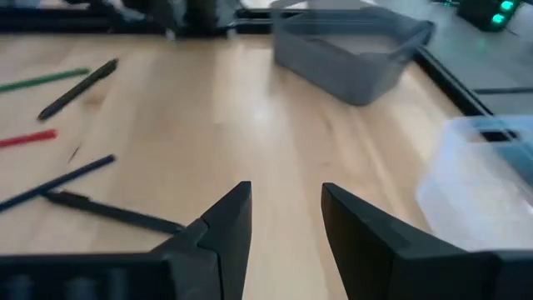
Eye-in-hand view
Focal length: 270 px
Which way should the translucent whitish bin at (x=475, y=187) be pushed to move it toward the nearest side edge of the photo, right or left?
Right

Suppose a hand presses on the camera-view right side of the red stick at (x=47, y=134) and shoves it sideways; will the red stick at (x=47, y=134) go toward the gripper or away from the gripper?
Away from the gripper

